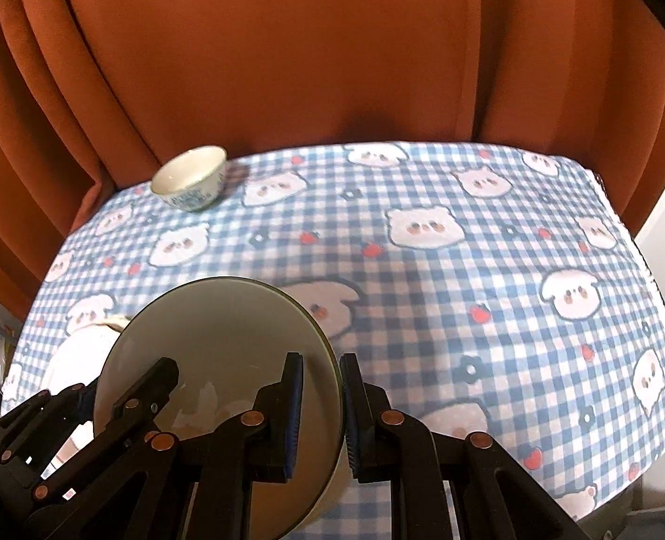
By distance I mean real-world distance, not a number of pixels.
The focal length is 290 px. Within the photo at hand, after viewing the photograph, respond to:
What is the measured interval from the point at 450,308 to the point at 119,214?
1.925 ft

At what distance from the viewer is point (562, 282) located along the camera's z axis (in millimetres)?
283

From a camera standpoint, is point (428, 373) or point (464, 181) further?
point (464, 181)

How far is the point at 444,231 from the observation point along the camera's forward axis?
13.61 inches

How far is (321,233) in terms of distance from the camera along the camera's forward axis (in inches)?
14.02

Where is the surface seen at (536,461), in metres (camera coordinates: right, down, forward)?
(0.192, 0.170, 0.171)

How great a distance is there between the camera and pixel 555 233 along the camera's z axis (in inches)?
13.17

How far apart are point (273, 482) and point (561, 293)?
1.215 feet

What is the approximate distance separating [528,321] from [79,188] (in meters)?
0.889

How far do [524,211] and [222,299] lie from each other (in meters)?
0.428

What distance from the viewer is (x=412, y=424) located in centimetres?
7.2

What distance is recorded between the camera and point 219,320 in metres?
0.138

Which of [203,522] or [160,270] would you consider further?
[160,270]

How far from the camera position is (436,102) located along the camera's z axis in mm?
403

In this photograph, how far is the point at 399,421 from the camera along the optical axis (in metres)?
0.074

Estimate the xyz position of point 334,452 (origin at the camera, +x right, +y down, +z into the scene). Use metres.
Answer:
(0.001, 0.064, 0.087)

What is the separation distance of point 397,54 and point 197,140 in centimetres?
37.2

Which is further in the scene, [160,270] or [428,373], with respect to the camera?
[160,270]

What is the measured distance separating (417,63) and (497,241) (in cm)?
29.3

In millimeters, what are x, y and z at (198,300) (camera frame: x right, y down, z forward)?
(-68, 15, 135)

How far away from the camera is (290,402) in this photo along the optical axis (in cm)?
8.3

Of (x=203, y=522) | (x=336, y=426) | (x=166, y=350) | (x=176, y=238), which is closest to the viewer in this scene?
(x=203, y=522)

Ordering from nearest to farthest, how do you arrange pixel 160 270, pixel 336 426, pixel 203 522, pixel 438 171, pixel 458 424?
pixel 203 522
pixel 336 426
pixel 458 424
pixel 160 270
pixel 438 171
